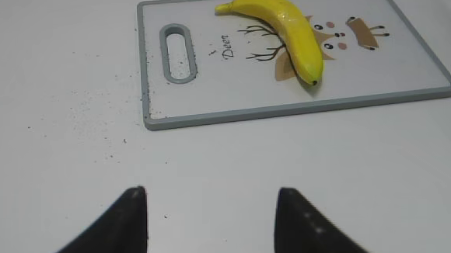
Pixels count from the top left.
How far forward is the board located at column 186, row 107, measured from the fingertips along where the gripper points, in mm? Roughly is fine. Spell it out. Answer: three hundred seven millimetres
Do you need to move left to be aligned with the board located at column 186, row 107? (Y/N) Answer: Y
